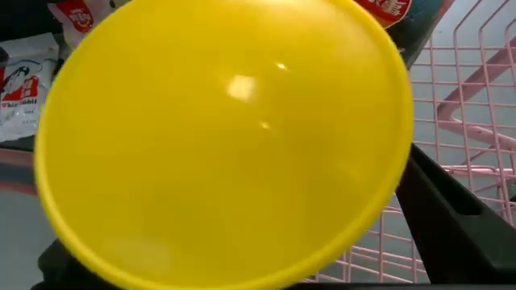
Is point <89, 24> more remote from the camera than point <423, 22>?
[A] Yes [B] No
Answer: A
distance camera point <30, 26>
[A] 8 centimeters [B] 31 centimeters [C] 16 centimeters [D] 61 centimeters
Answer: D
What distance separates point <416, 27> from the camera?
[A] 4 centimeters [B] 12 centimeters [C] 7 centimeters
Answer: B
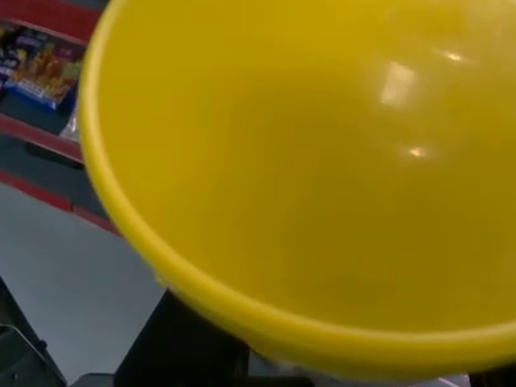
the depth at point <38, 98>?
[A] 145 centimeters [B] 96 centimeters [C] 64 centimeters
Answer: B
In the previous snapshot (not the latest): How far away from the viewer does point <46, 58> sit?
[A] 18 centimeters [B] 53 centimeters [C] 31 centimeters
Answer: B
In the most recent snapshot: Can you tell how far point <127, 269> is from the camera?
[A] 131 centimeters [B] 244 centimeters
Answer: A
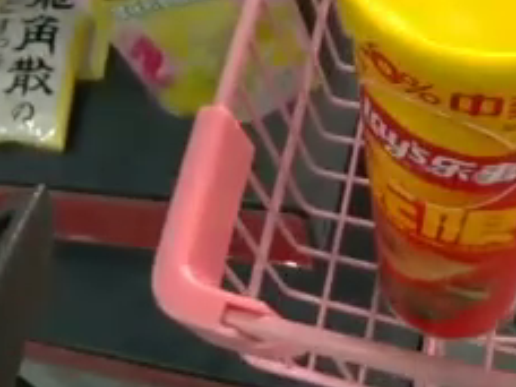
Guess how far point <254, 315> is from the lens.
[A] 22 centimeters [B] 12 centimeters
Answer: A
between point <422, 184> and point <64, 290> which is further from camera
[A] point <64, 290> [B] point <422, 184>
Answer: A
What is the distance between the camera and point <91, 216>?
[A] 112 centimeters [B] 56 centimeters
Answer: B
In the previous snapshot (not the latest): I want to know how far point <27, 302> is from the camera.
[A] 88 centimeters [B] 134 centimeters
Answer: B
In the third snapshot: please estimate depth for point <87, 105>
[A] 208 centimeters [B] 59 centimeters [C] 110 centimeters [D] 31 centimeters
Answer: B
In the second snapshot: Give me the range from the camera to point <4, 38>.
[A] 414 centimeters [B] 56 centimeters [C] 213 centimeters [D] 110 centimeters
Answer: D
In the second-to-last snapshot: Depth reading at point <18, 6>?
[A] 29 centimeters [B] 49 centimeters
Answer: B
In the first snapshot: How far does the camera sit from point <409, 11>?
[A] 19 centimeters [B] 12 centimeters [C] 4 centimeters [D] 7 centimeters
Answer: B
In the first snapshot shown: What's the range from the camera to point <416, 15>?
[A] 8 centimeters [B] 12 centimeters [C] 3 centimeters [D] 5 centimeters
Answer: B
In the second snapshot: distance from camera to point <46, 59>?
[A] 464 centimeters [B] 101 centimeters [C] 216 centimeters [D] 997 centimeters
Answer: B
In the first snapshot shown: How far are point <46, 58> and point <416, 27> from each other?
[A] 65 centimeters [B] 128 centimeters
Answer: A
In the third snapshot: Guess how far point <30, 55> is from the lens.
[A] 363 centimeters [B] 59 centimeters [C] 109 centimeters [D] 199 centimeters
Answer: B
